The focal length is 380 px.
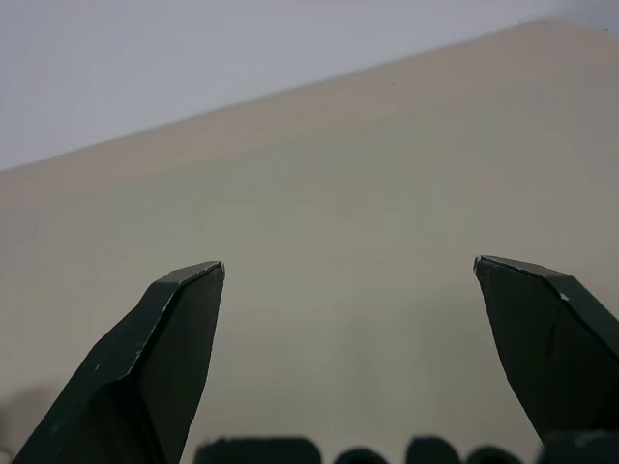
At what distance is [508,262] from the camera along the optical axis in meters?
0.089

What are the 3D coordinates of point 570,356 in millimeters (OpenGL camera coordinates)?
(48, -22, -68)

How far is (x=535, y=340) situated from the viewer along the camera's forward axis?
0.252 feet

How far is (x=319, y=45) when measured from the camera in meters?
0.511

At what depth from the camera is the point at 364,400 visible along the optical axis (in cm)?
16.8

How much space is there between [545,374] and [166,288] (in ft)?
0.249

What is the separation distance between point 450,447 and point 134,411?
1.88 inches

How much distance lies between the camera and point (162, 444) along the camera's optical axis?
6.4 centimetres

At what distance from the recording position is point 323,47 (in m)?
0.512

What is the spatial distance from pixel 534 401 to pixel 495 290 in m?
0.025

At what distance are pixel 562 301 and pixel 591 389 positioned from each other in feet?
0.049

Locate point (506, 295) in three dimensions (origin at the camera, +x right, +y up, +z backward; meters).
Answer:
(0.046, -0.015, -0.087)

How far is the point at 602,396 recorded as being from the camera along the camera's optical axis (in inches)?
2.42

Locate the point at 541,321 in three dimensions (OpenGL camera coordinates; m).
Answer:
(0.047, -0.018, -0.075)

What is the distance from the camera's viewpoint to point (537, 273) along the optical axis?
0.255 feet

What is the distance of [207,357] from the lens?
8.8 cm

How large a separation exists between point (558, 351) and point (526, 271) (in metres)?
0.017
